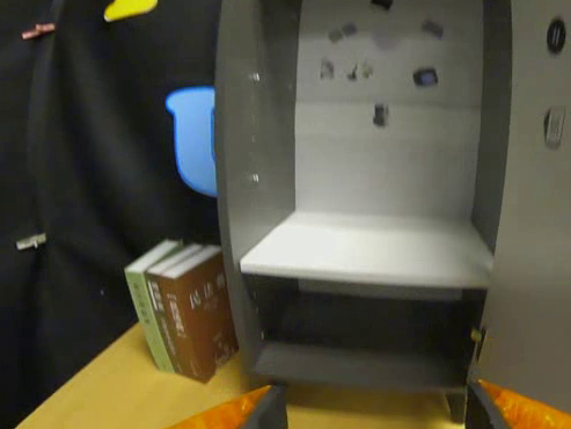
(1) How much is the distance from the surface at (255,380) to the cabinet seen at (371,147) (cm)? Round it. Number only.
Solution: 55
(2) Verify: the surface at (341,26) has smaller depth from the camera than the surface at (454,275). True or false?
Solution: false
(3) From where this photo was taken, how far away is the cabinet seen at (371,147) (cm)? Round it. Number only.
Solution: 69
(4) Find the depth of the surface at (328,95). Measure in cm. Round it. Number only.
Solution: 69
